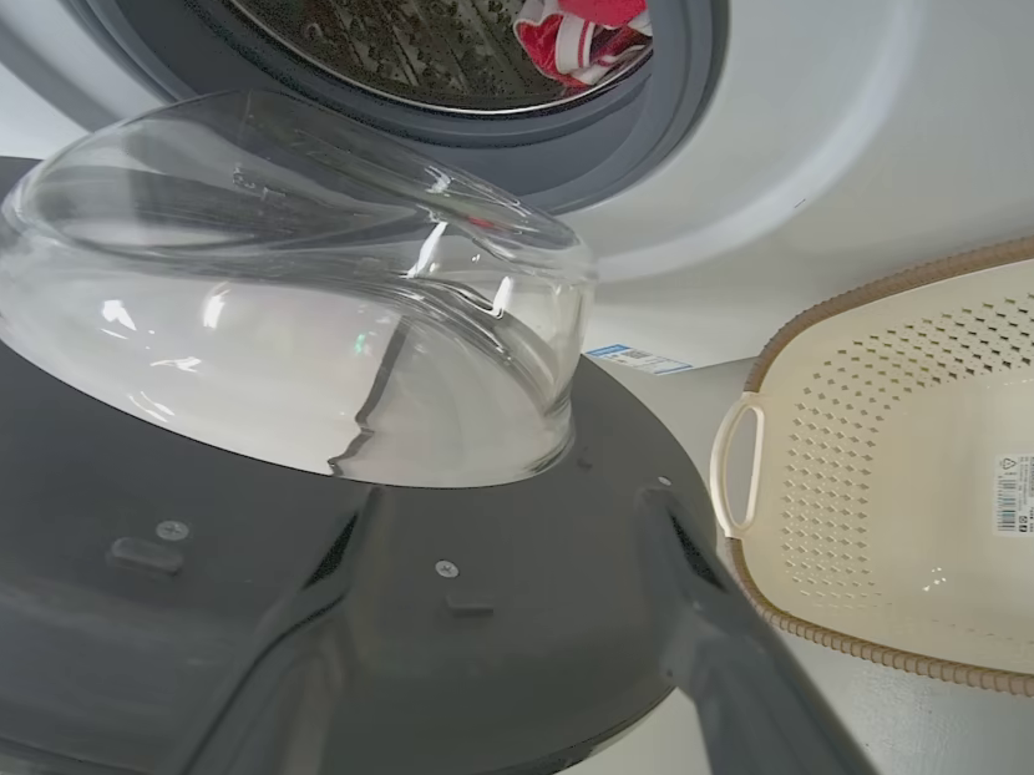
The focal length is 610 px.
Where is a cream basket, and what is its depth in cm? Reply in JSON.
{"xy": [880, 456], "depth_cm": 49.8}
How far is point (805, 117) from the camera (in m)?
0.300
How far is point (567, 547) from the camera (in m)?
0.223
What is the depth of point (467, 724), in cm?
15.3
